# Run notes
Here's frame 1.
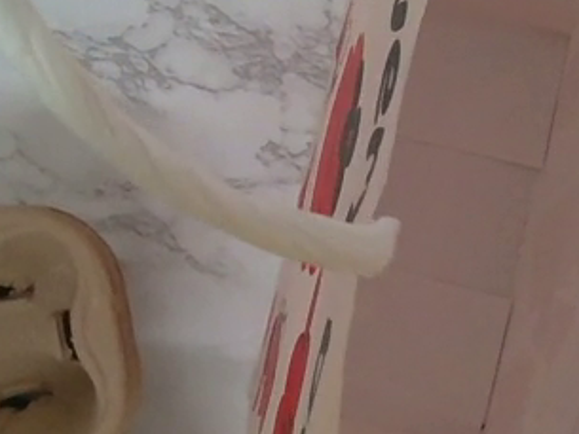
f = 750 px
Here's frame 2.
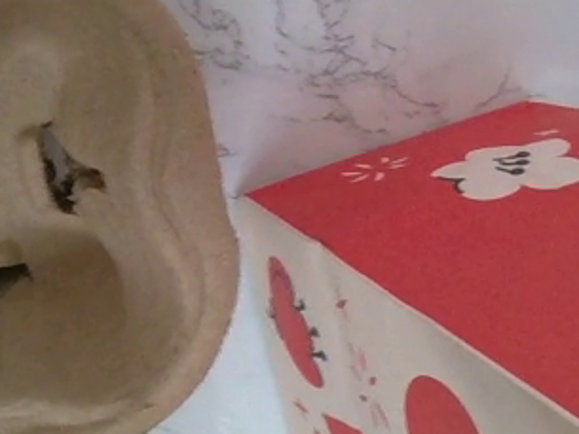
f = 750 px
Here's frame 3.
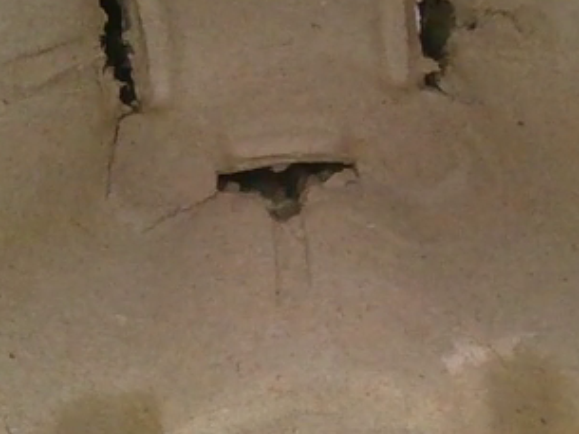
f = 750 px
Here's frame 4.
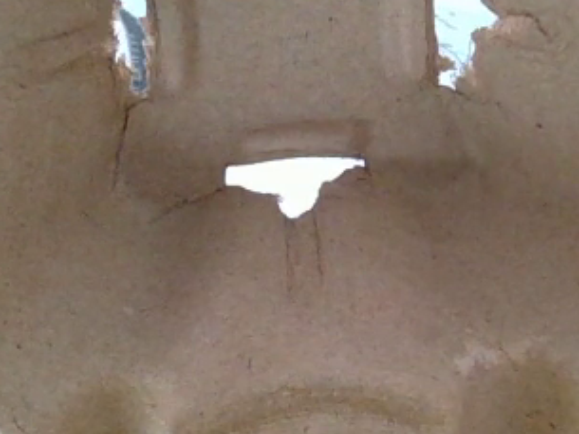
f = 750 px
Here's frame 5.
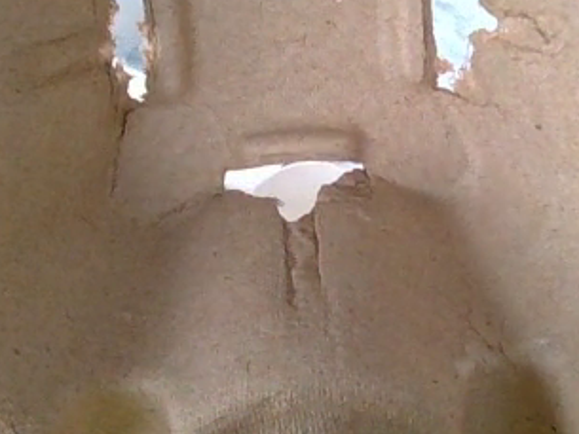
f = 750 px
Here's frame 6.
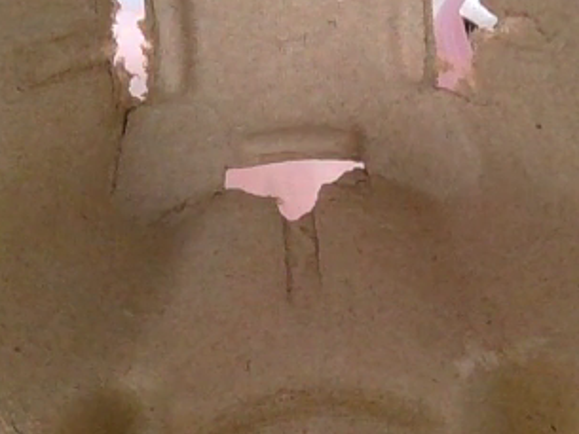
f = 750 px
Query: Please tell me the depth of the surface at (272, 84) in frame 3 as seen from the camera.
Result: 11.5cm
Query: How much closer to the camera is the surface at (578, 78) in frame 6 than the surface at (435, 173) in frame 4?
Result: 2.8cm
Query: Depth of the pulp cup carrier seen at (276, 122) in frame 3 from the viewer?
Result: 11.7cm
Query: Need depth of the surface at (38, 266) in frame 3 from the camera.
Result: 9.8cm
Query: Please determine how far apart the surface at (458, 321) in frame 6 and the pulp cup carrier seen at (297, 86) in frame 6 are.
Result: 3.9cm
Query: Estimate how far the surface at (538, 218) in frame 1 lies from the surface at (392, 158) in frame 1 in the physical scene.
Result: 7.6cm
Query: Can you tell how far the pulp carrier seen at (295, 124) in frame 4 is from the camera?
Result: 11.0cm
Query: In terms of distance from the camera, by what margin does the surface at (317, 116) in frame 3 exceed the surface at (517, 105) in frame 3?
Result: 2.0cm
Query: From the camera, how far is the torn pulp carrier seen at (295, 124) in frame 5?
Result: 10.7cm
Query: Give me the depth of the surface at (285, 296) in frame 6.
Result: 9.4cm
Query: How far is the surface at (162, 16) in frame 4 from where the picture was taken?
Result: 10.2cm
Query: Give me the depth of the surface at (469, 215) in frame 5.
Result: 10.3cm
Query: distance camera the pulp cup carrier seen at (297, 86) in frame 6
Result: 10.5cm
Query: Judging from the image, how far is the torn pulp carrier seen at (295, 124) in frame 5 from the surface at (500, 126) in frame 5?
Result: 2.9cm
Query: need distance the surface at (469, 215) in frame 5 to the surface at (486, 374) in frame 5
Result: 2.4cm
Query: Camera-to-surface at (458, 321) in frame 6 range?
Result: 9.3cm
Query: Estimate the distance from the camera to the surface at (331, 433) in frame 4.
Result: 8.5cm
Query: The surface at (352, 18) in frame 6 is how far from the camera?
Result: 10.2cm
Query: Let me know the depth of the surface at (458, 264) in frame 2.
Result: 14.5cm
